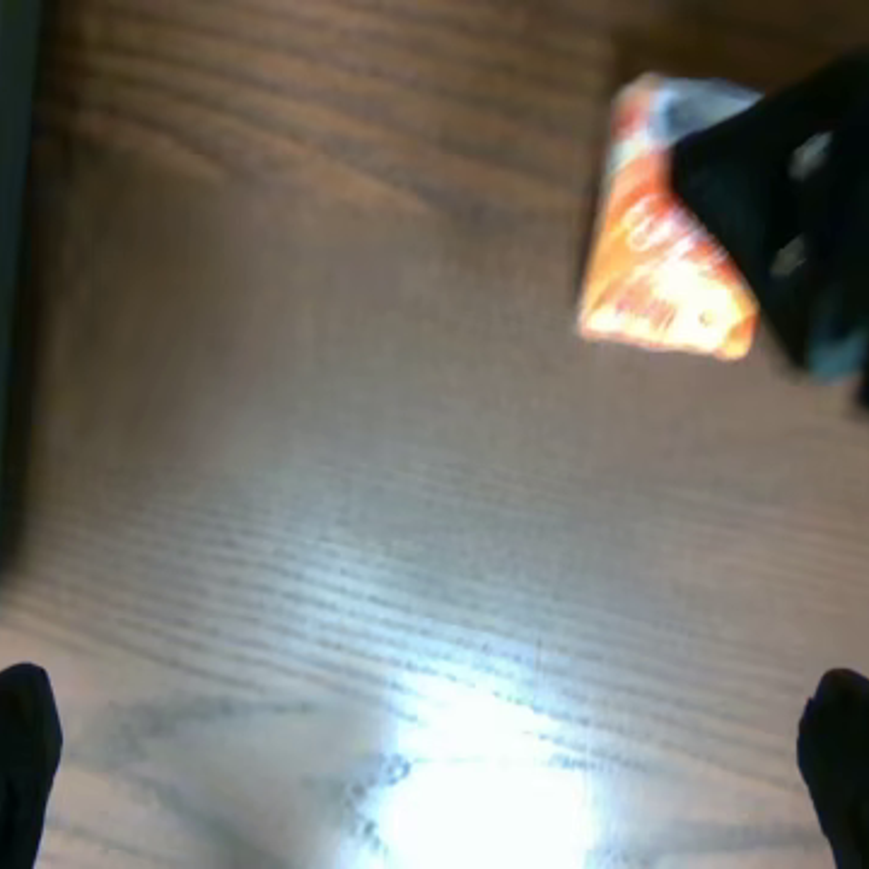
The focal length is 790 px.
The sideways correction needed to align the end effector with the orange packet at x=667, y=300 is 2.8 in to the right.
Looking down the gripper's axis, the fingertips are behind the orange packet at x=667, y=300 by 6.0 in.
